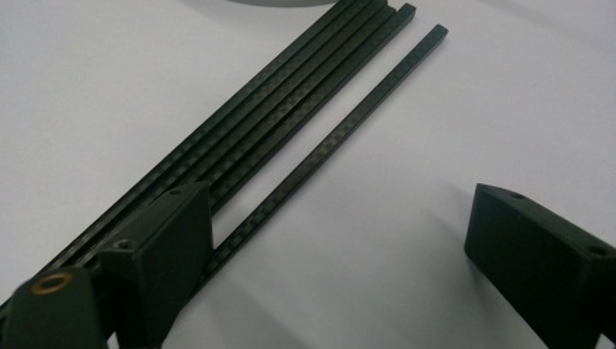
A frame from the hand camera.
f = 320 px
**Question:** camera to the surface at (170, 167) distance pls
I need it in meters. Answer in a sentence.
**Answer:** The surface at (170, 167) has a depth from the camera of 0.108 m.

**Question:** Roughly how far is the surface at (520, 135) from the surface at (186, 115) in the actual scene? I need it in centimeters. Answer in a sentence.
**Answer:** The distance from the surface at (520, 135) to the surface at (186, 115) is 12.9 cm.

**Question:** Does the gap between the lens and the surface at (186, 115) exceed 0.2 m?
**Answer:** Nope.

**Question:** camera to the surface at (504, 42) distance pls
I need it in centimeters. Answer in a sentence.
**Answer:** Looking through the camera, the surface at (504, 42) is about 14.2 cm away.

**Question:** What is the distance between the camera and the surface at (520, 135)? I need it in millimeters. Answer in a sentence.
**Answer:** From where the picture was taken, the surface at (520, 135) is about 120 mm away.

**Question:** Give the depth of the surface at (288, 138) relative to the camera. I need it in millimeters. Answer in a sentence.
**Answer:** From where the picture was taken, the surface at (288, 138) is about 117 mm away.

